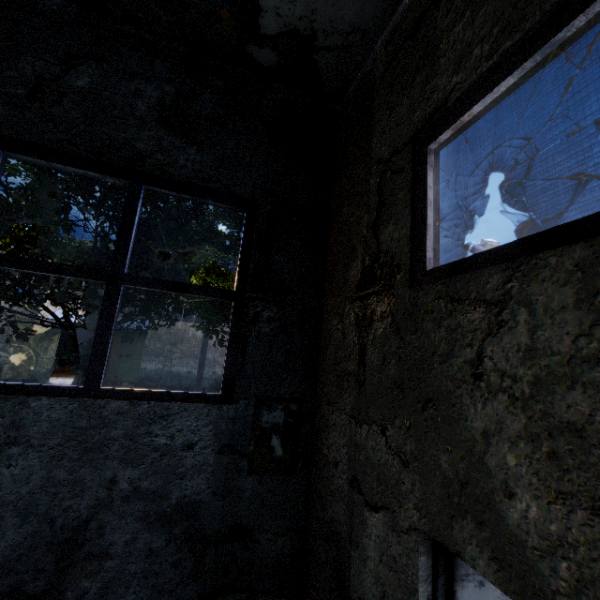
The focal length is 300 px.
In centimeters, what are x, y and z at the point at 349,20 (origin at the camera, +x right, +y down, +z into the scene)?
(55, -312, 334)

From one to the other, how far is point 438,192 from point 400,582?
2786mm

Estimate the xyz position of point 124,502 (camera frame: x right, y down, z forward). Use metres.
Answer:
(-1.69, 1.95, 2.88)

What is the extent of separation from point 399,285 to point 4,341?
27914mm

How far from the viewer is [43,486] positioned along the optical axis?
270 centimetres

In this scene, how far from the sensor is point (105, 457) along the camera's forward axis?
288 centimetres

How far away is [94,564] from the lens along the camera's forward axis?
2.73 metres

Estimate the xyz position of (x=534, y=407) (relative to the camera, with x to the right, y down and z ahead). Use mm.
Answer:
(1074, 491, 1372)

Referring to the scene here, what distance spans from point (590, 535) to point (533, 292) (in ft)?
3.22

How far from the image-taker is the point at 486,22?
2.00 metres

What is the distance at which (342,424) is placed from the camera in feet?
9.80

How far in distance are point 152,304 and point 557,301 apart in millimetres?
7824

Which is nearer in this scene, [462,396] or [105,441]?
[462,396]

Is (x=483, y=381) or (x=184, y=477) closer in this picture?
(x=483, y=381)

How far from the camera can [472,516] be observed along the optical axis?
5.16ft

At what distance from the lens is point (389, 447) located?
2273 millimetres

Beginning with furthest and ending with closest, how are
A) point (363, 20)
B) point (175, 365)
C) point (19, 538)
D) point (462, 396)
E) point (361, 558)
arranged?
point (175, 365), point (363, 20), point (19, 538), point (361, 558), point (462, 396)

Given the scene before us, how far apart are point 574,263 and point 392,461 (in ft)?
5.61

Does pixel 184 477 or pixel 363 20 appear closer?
pixel 184 477

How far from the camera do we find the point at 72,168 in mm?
3225

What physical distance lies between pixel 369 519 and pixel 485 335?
1.76 m

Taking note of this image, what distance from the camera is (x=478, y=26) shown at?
2057 mm

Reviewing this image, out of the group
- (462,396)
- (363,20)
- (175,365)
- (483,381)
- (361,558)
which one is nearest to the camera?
(483,381)
